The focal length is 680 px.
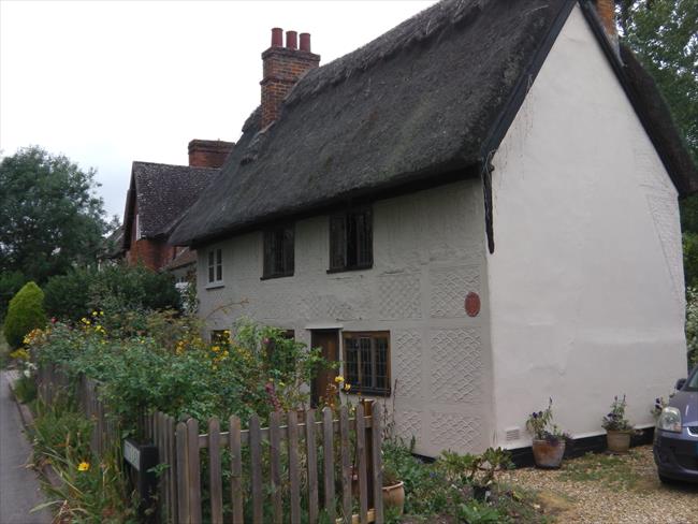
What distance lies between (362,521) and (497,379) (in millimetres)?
4077

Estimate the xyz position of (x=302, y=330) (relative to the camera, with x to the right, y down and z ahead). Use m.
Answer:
(-0.91, 1.33, 13.24)

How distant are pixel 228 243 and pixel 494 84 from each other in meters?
8.88

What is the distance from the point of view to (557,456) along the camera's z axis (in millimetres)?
9273

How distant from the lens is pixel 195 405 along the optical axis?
5.56 meters

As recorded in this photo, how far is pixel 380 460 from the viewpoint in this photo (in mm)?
5914

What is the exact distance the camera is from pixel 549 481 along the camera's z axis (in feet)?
28.4

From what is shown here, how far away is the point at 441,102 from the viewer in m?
10.7

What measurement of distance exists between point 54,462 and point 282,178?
301 inches

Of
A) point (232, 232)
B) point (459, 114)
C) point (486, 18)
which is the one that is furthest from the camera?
point (232, 232)

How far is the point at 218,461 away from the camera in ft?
16.2

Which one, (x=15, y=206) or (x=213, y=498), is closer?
(x=213, y=498)

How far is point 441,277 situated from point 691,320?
22.0ft

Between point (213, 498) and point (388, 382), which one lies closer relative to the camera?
point (213, 498)

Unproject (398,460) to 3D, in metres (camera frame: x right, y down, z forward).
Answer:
(0.54, 2.15, 7.37)

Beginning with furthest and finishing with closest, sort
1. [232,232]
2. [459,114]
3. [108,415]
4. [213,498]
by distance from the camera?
[232,232], [459,114], [108,415], [213,498]

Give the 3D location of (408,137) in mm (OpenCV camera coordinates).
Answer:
(927, -1930, 10547)

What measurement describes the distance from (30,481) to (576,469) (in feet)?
22.9

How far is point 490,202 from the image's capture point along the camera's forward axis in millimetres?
9492

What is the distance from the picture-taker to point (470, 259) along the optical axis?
9.65 m

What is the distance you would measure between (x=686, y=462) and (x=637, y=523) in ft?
3.74

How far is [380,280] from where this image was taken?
11242 millimetres

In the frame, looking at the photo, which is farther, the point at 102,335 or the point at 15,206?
the point at 15,206
